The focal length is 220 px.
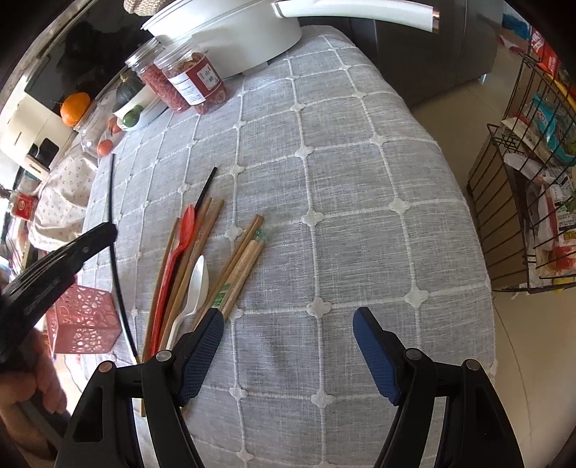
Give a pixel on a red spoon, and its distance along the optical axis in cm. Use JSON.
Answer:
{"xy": [182, 241], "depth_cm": 19.9}

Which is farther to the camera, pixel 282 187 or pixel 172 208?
pixel 172 208

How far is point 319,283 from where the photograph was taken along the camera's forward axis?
0.16m

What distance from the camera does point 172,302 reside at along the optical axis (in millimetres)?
189

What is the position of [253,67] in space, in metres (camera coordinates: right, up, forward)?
(-0.055, 0.281, 0.244)

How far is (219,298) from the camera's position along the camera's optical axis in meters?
0.18

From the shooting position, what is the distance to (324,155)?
18.4 centimetres

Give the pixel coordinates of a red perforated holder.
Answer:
(85,319)

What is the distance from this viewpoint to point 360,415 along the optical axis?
0.12 metres

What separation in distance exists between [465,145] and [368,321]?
64.9 cm

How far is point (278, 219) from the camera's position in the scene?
0.601 ft

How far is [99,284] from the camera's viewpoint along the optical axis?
0.826 feet

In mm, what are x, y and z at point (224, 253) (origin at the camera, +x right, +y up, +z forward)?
(-57, -1, 191)

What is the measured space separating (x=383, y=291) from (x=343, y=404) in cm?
8.8

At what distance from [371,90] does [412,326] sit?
0.24 m

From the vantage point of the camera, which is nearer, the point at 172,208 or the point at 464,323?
the point at 464,323

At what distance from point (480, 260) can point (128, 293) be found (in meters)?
0.37

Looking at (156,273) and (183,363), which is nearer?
(183,363)

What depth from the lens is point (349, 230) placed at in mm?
163

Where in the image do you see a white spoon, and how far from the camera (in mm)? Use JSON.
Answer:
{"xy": [197, 284], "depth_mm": 185}
